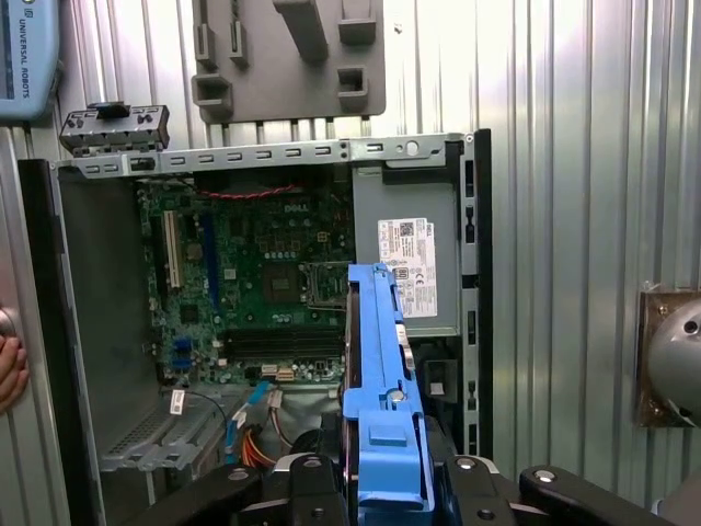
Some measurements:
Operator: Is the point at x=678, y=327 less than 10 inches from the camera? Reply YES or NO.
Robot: NO
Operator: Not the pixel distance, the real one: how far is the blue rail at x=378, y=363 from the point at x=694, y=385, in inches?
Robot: That's roughly 17.7 inches.
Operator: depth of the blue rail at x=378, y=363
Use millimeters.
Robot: Looks like 163 millimeters.
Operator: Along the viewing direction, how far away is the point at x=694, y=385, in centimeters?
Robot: Roughly 44.0 centimeters.
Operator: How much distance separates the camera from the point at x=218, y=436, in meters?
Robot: The camera is 0.448 meters from the point at x=218, y=436.
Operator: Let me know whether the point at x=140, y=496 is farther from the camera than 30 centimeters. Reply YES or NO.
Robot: YES
